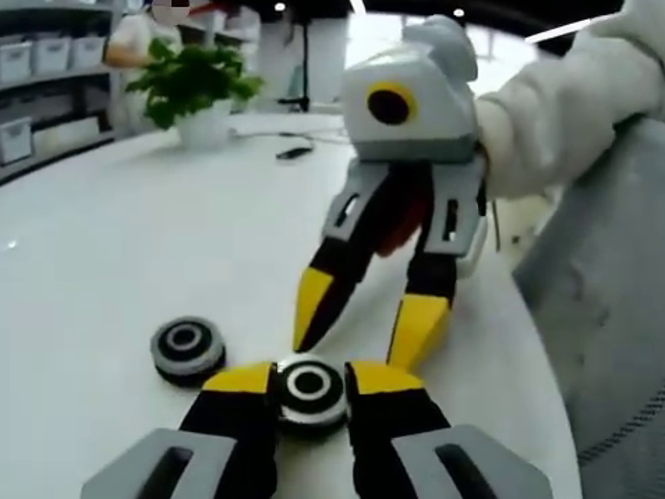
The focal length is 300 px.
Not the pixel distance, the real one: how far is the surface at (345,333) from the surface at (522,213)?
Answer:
It's about 274.1 centimetres.
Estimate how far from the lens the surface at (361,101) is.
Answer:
Close to 14.2 centimetres.
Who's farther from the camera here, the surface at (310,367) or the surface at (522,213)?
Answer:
The surface at (522,213) is further away.
